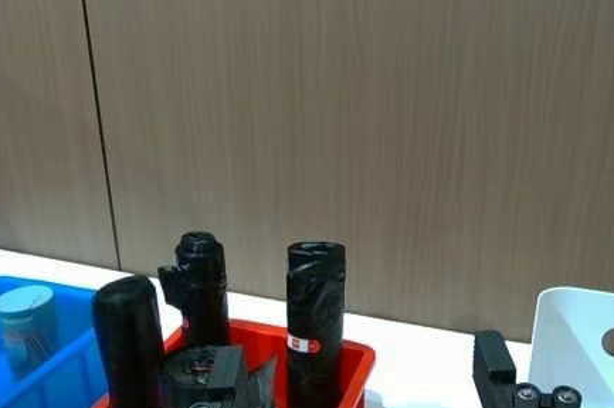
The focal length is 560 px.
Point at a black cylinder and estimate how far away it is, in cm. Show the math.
Location: (314, 261)
Opposite edges: (288, 343), (341, 343)
Size in pixels = 341 - 288 = 53 px
True size: about 4.1 cm
Depth = focal length * true size / size in pixels = 560 * 4.1 / 53 = 43.3 cm
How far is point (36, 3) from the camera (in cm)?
65.6
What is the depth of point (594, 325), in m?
0.474
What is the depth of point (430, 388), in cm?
52.8
